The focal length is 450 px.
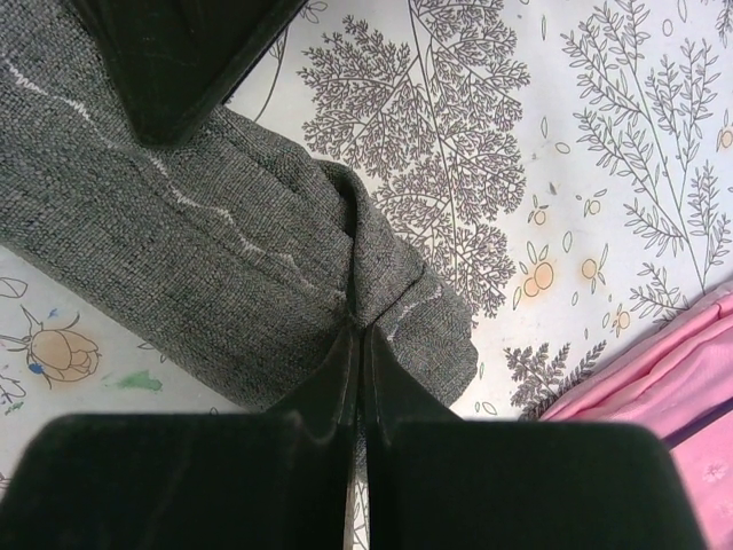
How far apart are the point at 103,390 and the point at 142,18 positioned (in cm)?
10.8

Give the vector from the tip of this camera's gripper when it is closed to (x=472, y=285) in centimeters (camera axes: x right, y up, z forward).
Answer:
(4.3, 1.7, 2.9)

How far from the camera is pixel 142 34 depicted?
99 millimetres

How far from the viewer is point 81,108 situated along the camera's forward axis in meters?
0.114

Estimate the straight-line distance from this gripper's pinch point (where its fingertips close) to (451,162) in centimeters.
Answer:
7.3

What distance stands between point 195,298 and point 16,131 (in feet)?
0.197

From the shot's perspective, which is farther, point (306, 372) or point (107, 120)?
point (306, 372)

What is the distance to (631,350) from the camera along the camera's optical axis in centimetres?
20.6

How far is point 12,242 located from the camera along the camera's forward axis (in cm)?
11.7

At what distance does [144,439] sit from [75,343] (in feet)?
0.419

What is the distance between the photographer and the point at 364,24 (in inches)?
5.90

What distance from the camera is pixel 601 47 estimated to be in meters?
0.181

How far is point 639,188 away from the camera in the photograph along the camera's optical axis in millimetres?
198

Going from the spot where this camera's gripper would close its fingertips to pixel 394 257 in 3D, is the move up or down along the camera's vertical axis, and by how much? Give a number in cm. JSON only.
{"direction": "up", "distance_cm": 2.7}

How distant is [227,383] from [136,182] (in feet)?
0.209

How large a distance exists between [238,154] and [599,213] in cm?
15.1

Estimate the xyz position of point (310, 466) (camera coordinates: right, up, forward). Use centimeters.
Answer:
(-0.6, -1.8, 4.4)

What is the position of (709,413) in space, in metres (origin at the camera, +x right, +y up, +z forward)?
(0.177, -0.069, 0.230)

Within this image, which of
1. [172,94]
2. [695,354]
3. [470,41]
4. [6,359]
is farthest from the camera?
[695,354]

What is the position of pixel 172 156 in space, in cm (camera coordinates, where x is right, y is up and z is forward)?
(-5.4, 3.4, 12.3)

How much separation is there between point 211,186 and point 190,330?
0.139 ft

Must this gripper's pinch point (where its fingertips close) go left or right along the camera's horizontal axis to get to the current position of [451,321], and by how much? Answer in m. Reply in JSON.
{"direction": "right", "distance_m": 0.031}

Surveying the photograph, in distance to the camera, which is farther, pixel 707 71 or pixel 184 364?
pixel 707 71

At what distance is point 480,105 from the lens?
0.550 feet

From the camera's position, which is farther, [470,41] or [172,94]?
[470,41]

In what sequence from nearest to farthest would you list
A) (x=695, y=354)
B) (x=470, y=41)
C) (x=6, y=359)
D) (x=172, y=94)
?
(x=172, y=94), (x=6, y=359), (x=470, y=41), (x=695, y=354)

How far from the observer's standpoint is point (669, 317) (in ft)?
0.706
